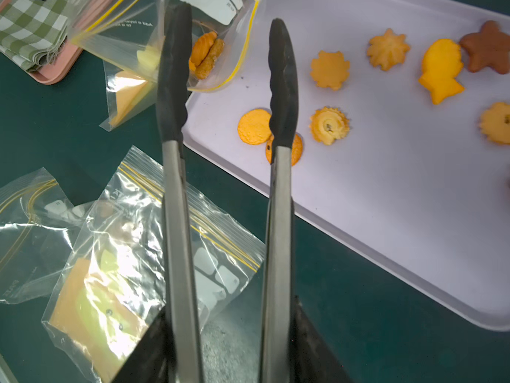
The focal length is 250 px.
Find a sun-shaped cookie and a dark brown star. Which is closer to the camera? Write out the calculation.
Sun-shaped cookie: pixel (328, 66), depth ≈ 29.0 cm
Dark brown star: pixel (489, 46), depth ≈ 24.7 cm
Depths: 24.7 < 29.0
Closer: dark brown star
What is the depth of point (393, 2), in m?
0.295
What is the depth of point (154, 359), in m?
0.071
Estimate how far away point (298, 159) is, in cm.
28.1
